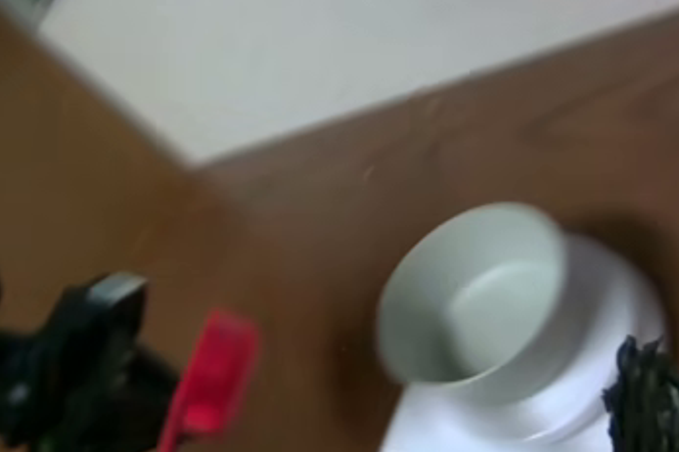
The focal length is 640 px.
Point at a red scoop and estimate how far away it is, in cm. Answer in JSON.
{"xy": [200, 407], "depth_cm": 32.5}
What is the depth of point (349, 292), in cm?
57.4
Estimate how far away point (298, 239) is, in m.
0.701
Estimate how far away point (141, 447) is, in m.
0.337
